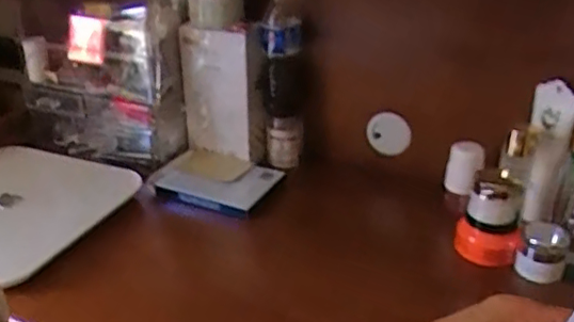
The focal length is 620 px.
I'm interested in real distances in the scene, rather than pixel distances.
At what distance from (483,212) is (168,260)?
51.3 centimetres

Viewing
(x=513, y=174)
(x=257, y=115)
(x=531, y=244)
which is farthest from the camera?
(x=257, y=115)

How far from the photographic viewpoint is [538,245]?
864mm

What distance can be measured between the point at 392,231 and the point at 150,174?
0.441 m

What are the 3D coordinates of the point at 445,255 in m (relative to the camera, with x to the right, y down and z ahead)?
(0.267, 0.160, 1.063)

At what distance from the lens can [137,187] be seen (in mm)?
1078

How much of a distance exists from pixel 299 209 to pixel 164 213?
0.880ft

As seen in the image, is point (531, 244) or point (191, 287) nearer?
point (531, 244)

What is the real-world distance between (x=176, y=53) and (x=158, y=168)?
20.6 cm

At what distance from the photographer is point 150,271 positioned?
1.049 meters

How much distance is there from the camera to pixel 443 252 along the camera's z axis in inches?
41.90

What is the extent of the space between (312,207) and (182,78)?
34.0 centimetres

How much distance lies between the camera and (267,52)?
3.494ft

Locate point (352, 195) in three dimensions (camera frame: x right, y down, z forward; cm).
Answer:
(12.2, 6.5, 116.8)

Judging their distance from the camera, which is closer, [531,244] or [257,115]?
[531,244]

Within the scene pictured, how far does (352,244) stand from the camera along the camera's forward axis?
115.4cm

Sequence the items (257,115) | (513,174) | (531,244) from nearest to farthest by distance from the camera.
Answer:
(531,244) → (513,174) → (257,115)

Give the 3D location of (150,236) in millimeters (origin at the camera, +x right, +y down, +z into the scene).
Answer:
(-233, 129, 1060)

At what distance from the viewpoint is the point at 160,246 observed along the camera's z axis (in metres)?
1.053

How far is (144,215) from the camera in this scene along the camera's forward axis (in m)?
1.068

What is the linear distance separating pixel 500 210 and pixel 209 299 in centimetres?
47.4

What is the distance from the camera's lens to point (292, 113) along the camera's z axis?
112.0 centimetres

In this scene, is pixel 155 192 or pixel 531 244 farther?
pixel 155 192
